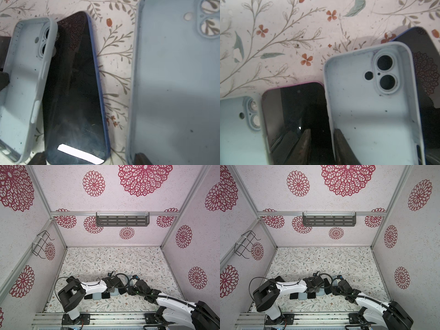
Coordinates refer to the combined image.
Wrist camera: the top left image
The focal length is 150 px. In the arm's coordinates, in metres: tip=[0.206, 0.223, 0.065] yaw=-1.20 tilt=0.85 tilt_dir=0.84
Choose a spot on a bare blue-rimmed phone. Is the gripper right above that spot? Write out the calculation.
Bare blue-rimmed phone: pixel (76, 95)
Where the gripper would land: (115, 148)
Error right in the image ≈ -0.035 m
Error up in the image ≈ 0.046 m
Image right, in the arm's axes = (cos(yaw), sin(yaw)) = (cos(-1.20), sin(-1.20)) = (0.362, -0.932)
Image up, in the arm's axes = (-sin(yaw), cos(yaw)) = (0.932, 0.362)
Move = error right × image right + error up × image up = -0.035 × (0.362, -0.932) + 0.046 × (0.932, 0.362) = (0.030, 0.049) m
Target = tip + move = (0.206, 0.223) + (0.030, 0.049) = (0.236, 0.272) m
Distance to move = √(0.030² + 0.049²) = 0.057 m
Lined up (within 0.02 m)? 0.057 ≥ 0.02, so no
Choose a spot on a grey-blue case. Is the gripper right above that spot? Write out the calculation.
Grey-blue case: pixel (186, 83)
Where the gripper would land: (115, 148)
Error right in the image ≈ 0.062 m
Error up in the image ≈ 0.050 m
Image right, in the arm's axes = (cos(yaw), sin(yaw)) = (cos(-1.20), sin(-1.20)) = (0.362, -0.932)
Image up, in the arm's axes = (-sin(yaw), cos(yaw)) = (0.932, 0.362)
Move = error right × image right + error up × image up = 0.062 × (0.362, -0.932) + 0.050 × (0.932, 0.362) = (0.069, -0.040) m
Target = tip + move = (0.206, 0.223) + (0.069, -0.040) = (0.275, 0.183) m
Distance to move = √(0.069² + (-0.040)²) = 0.080 m
Lined up (within 0.02 m)? 0.080 ≥ 0.02, so no
